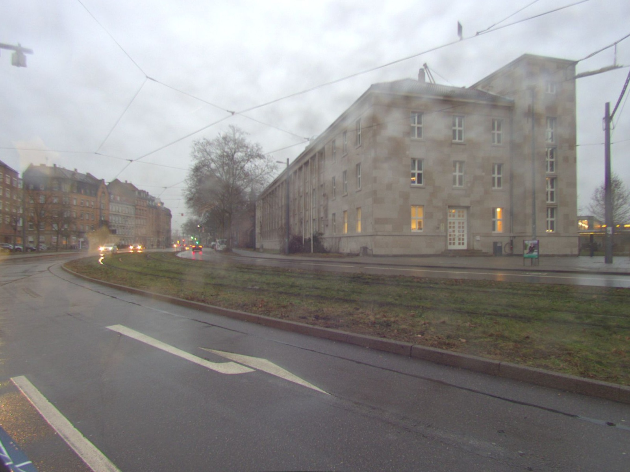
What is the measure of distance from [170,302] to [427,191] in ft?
81.7

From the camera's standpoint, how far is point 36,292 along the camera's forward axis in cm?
1186

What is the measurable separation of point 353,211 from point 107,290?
2361 centimetres

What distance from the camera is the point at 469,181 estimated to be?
31.5 m

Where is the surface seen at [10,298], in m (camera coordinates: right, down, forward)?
(-8.42, 1.69, 10.63)

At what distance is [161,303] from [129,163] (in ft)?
45.9

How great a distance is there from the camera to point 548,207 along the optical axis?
3178 centimetres

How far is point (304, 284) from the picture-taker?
13069 mm

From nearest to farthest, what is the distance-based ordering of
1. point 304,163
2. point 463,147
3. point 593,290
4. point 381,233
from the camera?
1. point 593,290
2. point 381,233
3. point 463,147
4. point 304,163

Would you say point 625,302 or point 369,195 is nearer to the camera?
point 625,302

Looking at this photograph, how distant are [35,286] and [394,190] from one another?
23.1 m

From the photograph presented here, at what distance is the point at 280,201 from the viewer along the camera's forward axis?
66418 millimetres

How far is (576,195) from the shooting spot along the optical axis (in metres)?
32.3

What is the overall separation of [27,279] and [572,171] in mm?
37335

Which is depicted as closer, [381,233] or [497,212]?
[381,233]

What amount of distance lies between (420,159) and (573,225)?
44.4 feet

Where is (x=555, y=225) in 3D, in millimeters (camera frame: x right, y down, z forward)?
(19248, -840, 32081)

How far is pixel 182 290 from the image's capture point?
36.9 feet

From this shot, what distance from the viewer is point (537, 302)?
29.1ft

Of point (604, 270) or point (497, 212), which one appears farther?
point (497, 212)

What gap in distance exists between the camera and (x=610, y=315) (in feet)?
23.5

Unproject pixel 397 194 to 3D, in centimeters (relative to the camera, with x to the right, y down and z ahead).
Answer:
(614, -301, 2968)

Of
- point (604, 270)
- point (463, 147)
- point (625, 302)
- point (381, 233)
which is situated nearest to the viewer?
point (625, 302)
